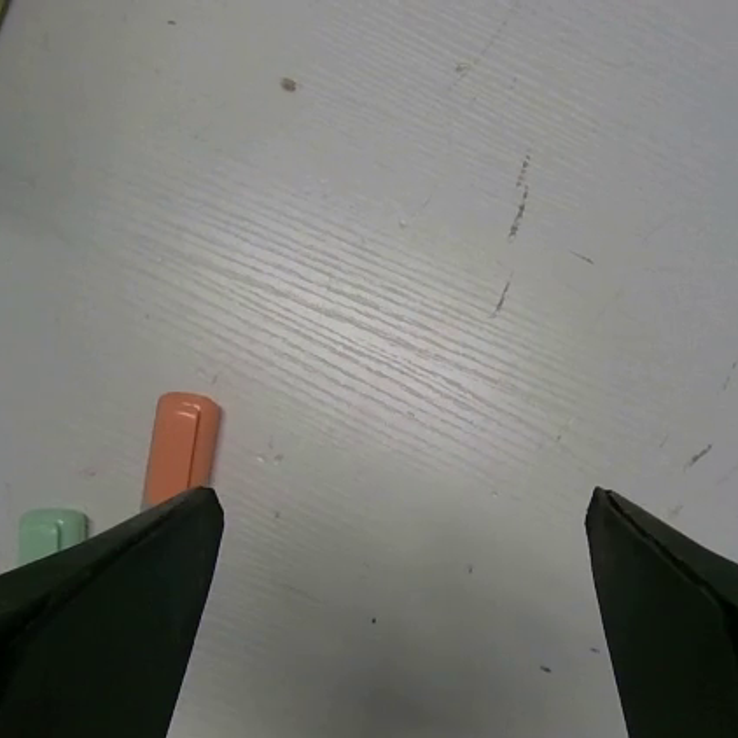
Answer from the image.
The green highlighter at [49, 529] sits 18.9 cm from the gripper's fingertips.
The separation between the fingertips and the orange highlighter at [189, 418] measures 14.8 cm.
